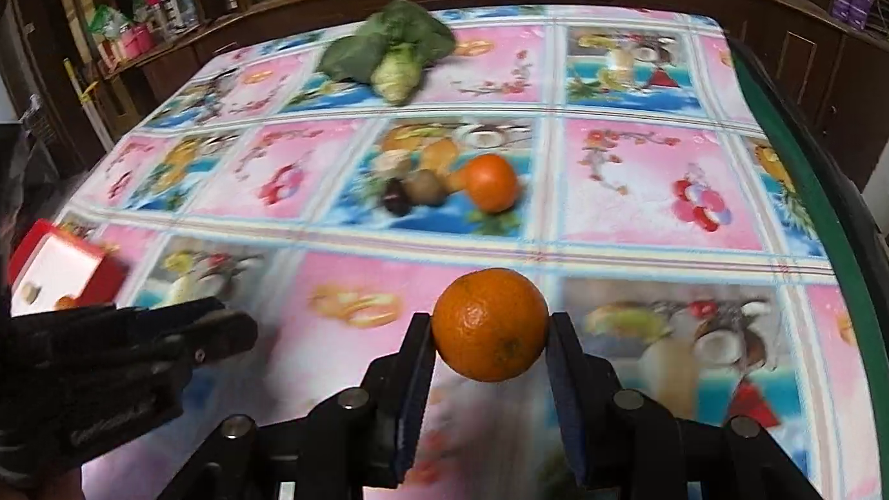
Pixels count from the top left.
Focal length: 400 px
How wide do my fingers need to spread to hold the orange at x=490, y=319? 3.2 cm
How far back from the lens is the orange at x=490, y=319? 9.9 cm
